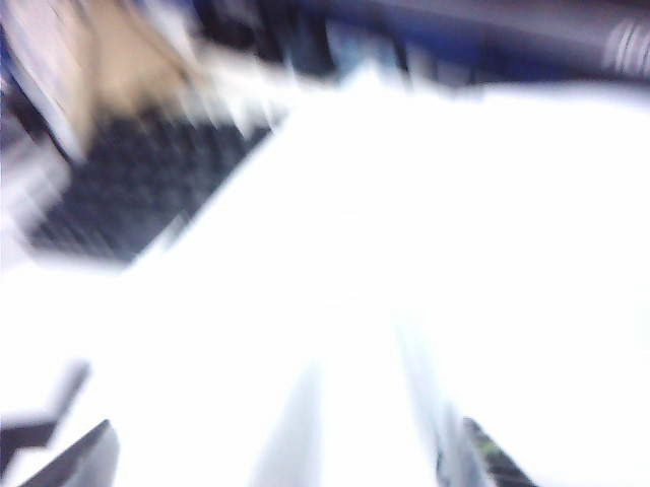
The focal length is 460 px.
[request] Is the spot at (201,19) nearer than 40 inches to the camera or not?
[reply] Yes
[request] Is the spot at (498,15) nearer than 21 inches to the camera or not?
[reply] Yes
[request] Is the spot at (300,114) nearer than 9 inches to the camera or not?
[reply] No
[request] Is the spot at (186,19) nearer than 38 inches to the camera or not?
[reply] Yes
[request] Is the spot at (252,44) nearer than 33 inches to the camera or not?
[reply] Yes
